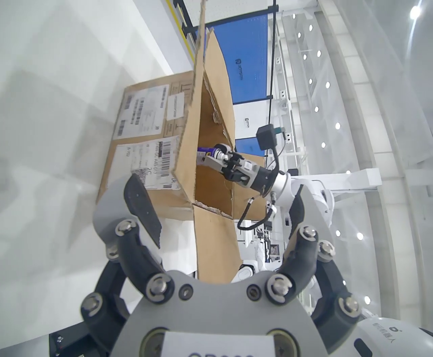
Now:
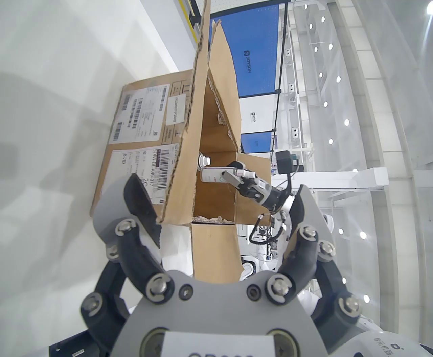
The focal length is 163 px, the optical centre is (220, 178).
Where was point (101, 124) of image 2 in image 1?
[105, 121]
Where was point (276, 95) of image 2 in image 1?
[268, 101]
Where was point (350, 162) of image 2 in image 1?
[343, 164]
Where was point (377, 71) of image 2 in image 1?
[364, 75]
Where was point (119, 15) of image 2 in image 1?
[121, 24]
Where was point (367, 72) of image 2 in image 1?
[355, 77]
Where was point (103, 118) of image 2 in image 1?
[108, 116]
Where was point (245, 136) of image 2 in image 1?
[239, 141]
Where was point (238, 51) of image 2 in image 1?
[231, 59]
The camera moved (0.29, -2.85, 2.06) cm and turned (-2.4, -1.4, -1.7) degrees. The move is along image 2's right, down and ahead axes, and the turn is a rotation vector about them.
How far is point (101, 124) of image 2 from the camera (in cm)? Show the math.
Match in image 1: (105, 121)
Lens distortion: too large to triangulate
Estimated depth ≈ 24.6 cm
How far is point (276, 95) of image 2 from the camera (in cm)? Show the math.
Match in image 1: (268, 101)
Lens distortion: small
Without the rotation = (268, 101) rotated by (2.4, 1.4, 1.7) degrees = (276, 93)
Shift in y = 93 − 95 = -2 px, too small to triangulate
Estimated depth ≈ 303.6 cm
